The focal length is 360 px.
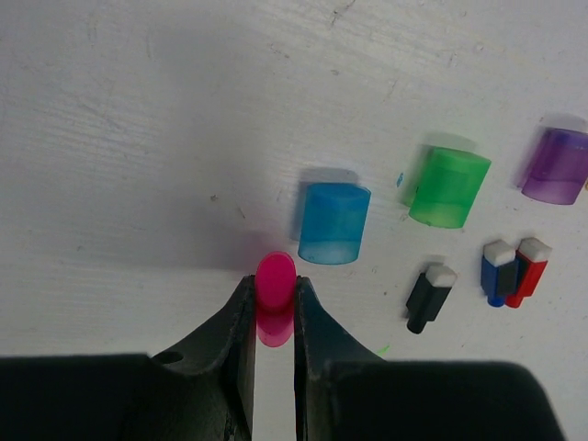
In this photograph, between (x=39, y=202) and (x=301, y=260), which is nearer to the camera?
(x=39, y=202)

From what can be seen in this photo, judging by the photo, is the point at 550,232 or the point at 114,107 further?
the point at 550,232

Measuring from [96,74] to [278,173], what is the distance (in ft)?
0.223

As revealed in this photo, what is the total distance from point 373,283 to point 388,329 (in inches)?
1.48

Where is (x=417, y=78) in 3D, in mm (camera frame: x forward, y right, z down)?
(133, 44, -54)

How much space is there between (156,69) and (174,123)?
18mm

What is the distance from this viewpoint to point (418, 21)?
0.122m

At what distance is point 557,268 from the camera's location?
0.675 feet

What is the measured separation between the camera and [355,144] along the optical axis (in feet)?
0.461

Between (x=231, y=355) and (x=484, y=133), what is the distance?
136mm

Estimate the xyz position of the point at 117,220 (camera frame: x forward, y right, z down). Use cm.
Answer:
(13.6, -7.0, -0.1)

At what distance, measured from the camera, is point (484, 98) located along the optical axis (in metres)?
0.142

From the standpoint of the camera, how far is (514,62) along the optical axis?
137 mm

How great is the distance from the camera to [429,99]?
5.41 inches

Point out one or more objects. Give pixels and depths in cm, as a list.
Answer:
- green cap [448,186]: 14.4 cm
- pink cap [275,272]: 13.4 cm
- purple cap [557,166]: 15.2 cm
- loose blue cap [334,224]: 14.1 cm

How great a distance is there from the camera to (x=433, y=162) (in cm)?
14.4

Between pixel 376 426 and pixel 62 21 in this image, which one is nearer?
pixel 376 426

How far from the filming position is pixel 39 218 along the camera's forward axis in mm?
129
